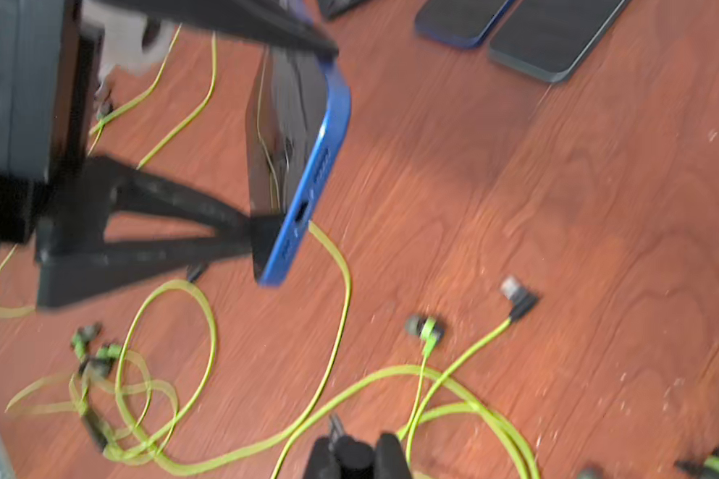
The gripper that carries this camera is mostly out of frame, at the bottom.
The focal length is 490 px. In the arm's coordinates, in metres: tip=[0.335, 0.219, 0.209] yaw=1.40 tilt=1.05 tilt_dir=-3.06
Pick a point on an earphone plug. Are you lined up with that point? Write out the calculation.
Earphone plug: pixel (355, 477)
Where the gripper would land if lowered vertically: (362, 466)
Gap right in the image: about 0.005 m
Gap up in the image: about -0.002 m
Image right, in the arm's axes = (cos(yaw), sin(yaw)) = (cos(1.40), sin(1.40)) = (0.170, 0.985)
Image up, in the arm's axes = (-sin(yaw), cos(yaw)) = (-0.985, 0.170)
Move = gap right * image right + gap up * image up = 0.005 * (0.170, 0.985) + (-0.002) * (-0.985, 0.170) = (0.003, 0.005) m
New position = tip + move = (0.335, 0.219) + (0.003, 0.005) = (0.338, 0.224) m
Length of the move = sqrt(0.003^2 + 0.005^2) = 0.006 m
Lined up (within 0.02 m)? 0.006 < 0.02, so yes
